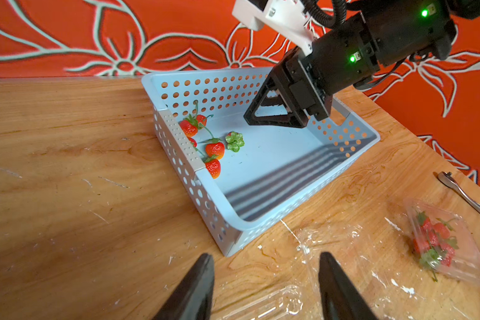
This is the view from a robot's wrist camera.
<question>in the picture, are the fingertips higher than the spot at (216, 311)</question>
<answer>Yep</answer>
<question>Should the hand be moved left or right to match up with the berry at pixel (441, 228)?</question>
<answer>Right</answer>
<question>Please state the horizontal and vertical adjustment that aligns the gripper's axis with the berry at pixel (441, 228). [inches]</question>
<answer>Right: 9.9 inches, down: 6.0 inches</answer>
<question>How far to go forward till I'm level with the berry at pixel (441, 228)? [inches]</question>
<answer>Approximately 6.1 inches</answer>
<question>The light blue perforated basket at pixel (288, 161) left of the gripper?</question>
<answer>Nope</answer>
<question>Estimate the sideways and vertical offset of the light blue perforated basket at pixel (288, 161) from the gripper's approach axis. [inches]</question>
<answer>Right: 1.5 inches, down: 3.7 inches</answer>
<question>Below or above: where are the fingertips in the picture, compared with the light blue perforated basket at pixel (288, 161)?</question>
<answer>Below</answer>
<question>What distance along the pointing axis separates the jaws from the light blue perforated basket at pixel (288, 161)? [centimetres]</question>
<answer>Approximately 23.3 centimetres</answer>
